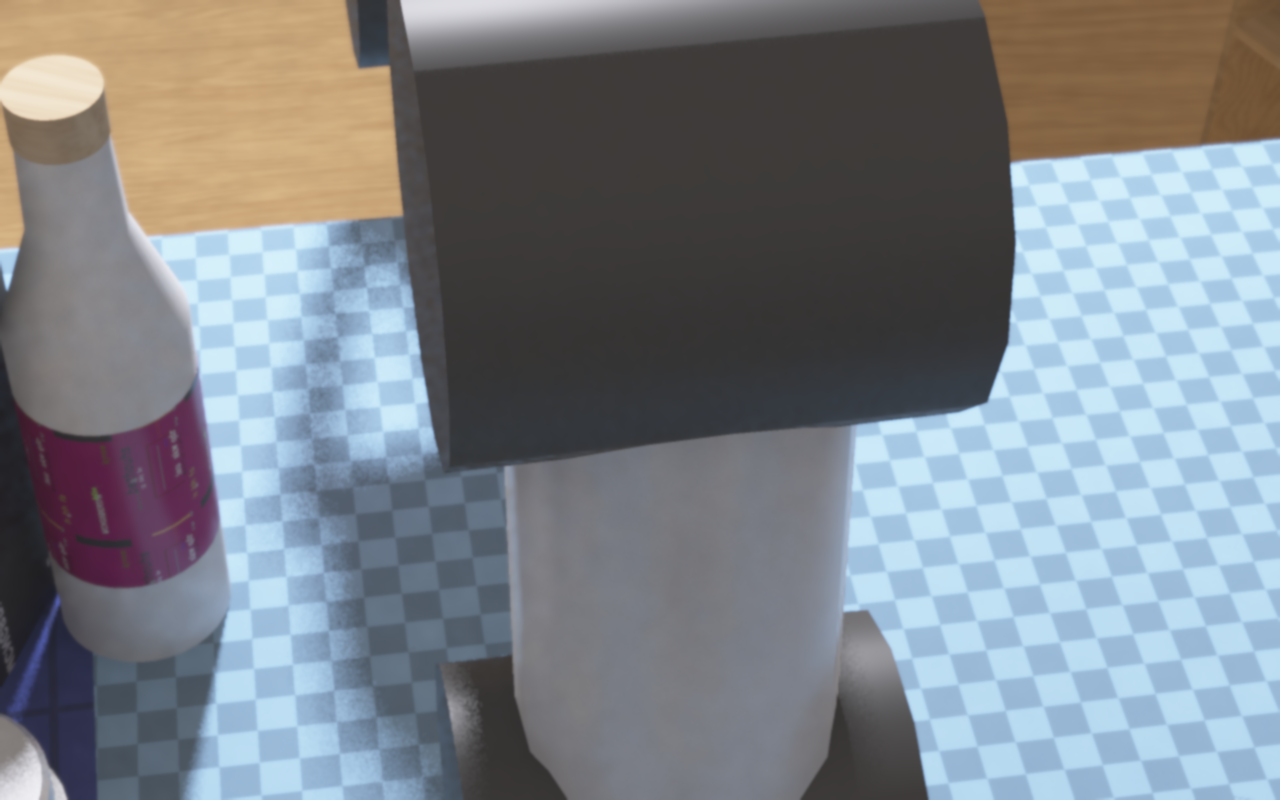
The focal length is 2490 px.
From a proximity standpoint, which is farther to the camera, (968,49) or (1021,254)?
(1021,254)

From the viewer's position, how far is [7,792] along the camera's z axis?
2.276ft

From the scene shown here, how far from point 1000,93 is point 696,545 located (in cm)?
12.2

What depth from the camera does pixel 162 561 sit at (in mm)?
839

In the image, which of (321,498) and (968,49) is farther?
(321,498)

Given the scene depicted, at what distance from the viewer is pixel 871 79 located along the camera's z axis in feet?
1.63

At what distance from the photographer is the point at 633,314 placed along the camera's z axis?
19.37 inches

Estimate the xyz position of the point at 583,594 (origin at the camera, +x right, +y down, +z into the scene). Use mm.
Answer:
(-13, 44, 568)

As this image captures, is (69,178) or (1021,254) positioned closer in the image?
(69,178)

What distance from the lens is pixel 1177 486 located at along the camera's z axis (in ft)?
3.09

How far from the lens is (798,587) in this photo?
1.871 feet

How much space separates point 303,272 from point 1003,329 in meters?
0.55

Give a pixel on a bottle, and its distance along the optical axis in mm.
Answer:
(106, 384), 774 mm

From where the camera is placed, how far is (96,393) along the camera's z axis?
776 mm

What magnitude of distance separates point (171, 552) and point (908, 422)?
291 millimetres

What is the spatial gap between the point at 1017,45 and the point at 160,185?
99.3 cm

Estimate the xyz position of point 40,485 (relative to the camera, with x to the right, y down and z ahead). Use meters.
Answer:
(-0.197, 0.028, 0.821)

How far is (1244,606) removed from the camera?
2.954 feet
